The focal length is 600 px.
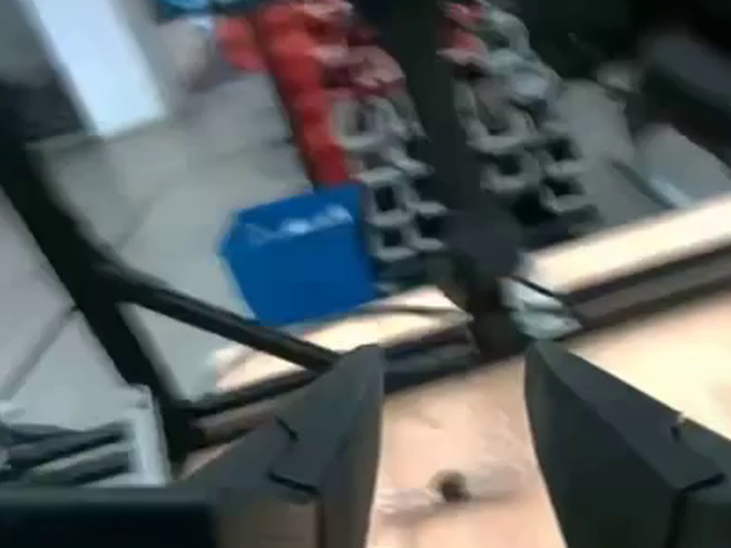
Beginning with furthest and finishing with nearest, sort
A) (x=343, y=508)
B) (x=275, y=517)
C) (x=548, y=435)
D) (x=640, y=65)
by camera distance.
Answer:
1. (x=640, y=65)
2. (x=548, y=435)
3. (x=343, y=508)
4. (x=275, y=517)

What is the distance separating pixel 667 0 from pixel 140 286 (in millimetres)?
497

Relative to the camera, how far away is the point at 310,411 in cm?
7.6

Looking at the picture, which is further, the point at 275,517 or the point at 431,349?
the point at 431,349

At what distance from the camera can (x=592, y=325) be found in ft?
2.010

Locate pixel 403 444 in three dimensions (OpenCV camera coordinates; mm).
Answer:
(37, 161, 561)

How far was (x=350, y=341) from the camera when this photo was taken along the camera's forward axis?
0.702 meters

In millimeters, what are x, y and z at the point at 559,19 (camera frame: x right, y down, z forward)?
(80, -104, 236)

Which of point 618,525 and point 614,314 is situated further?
point 614,314

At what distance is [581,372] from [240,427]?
1.958ft

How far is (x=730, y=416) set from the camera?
0.474 metres

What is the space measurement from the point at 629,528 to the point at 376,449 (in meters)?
0.038

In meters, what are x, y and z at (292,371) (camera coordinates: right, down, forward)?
(-0.080, 0.107, 0.660)

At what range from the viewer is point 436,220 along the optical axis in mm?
537

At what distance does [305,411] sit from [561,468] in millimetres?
40

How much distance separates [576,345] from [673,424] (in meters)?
0.564

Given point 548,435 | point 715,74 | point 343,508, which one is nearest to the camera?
point 343,508

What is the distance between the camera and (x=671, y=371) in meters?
0.533

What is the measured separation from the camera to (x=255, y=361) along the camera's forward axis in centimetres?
70.8

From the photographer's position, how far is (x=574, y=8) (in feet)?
0.750

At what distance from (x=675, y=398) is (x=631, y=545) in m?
0.508

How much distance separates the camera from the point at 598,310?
0.614m

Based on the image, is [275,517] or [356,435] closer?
[275,517]
